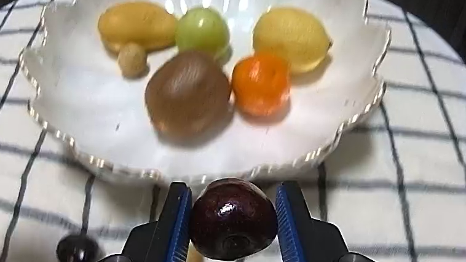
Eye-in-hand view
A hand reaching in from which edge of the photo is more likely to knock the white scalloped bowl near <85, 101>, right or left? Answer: left
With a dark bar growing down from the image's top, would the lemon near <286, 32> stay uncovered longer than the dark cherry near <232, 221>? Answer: no
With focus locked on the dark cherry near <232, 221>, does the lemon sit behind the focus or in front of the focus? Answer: behind the focus
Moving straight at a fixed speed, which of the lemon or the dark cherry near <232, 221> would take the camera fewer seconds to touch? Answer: the dark cherry
